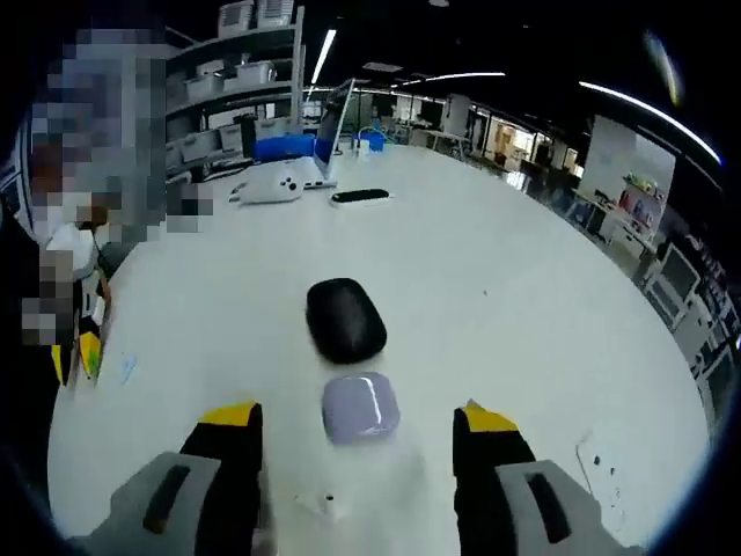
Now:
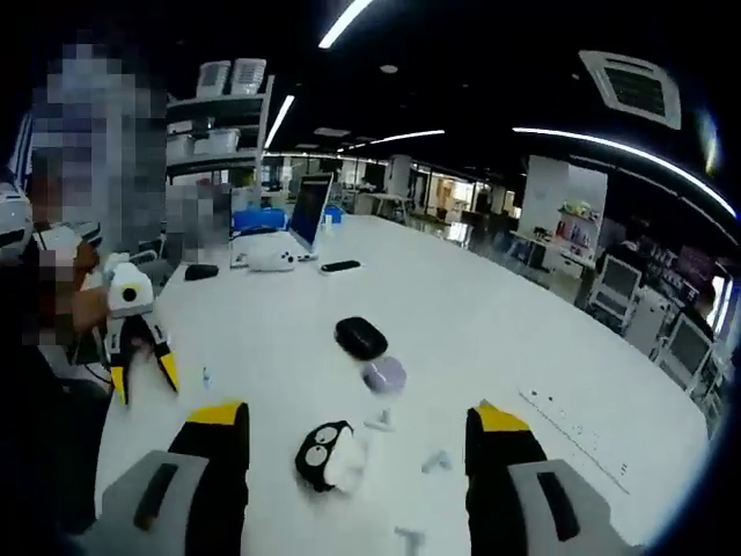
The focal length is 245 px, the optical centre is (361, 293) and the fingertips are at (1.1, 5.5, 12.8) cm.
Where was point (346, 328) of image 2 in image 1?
[319, 301]
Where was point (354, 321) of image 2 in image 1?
[337, 288]
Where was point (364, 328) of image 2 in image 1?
[347, 305]
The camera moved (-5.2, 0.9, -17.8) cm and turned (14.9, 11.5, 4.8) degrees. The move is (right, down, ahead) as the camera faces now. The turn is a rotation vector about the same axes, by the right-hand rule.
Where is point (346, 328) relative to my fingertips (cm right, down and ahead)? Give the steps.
Same point in image 1: (319, 301)
Lens distortion: small
Corrected for the turn = (319, 301) rotated by (-14.9, -11.5, -4.8) degrees = (266, 376)
Parallax in x = 266 - 346 = -80 px
Pixels from centre = 266 - 361 = -95 px
Depth = (focal length * move right - pixels from centre * move ahead) / parallax = (245 * (-5.2) - (-95) * (-17.8)) / (-80) = (-1274 - 1691) / (-80) = -2965 / (-80) = 37.1 cm
Right of the camera = (x - centre x) * depth / focal length = (346 - 361) * 37.1 / 245 = -2.3 cm
Down from the camera = (y - centre y) * depth / focal length = (328 - 293) * 37.1 / 245 = 5.3 cm
From the fingertips = (right, down, depth) - fingertips = (-2.3, 5.3, 37.1) - (1.1, 5.5, 12.8) = (-3.4, -0.2, 24.3) cm
Between the fingers? no
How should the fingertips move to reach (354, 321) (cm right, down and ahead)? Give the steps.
Same point in image 1: (337, 288)
Lens distortion: small
Corrected for the turn = (337, 288) rotated by (-14.9, -11.5, -4.8) degrees = (286, 359)
Parallax in x = 286 - 354 = -68 px
Pixels from centre = 286 - 361 = -75 px
Depth = (focal length * move right - pixels from centre * move ahead) / parallax = (245 * (-5.2) - (-75) * (-17.8)) / (-68) = (-1274 - 1335) / (-68) = -2609 / (-68) = 38.4 cm
Right of the camera = (x - centre x) * depth / focal length = (354 - 361) * 38.4 / 245 = -1.1 cm
Down from the camera = (y - centre y) * depth / focal length = (321 - 293) * 38.4 / 245 = 4.4 cm
From the fingertips = (right, down, depth) - fingertips = (-1.1, 4.4, 38.4) - (1.1, 5.5, 12.8) = (-2.2, -1.1, 25.6) cm
Between the fingers? no
